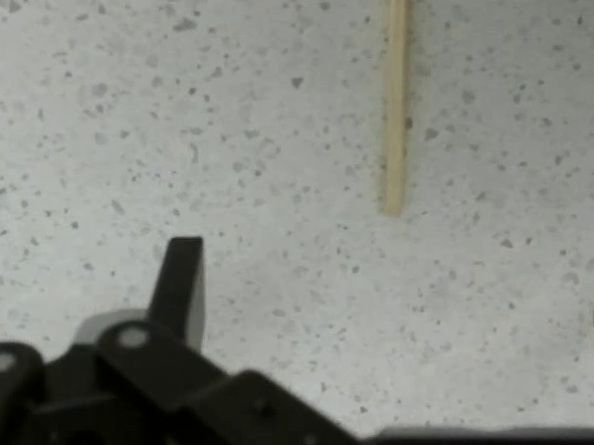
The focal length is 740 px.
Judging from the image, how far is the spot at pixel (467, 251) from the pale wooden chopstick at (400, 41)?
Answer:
74 mm
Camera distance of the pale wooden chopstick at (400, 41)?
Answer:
That's 208 mm.
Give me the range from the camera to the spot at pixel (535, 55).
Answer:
217 mm.
